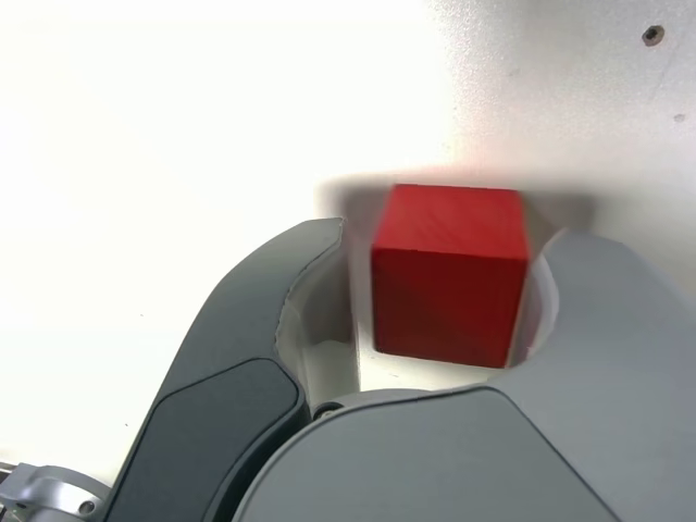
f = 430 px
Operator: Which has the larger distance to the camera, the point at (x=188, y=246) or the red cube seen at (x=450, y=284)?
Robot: point at (x=188, y=246)
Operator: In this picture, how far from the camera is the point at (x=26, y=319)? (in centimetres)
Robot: 24.8
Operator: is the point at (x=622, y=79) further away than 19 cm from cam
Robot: no
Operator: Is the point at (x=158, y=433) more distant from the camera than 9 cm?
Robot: no
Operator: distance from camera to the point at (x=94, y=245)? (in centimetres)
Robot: 19.6
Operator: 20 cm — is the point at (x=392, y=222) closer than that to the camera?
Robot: yes
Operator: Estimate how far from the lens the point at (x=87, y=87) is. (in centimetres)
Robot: 14.9
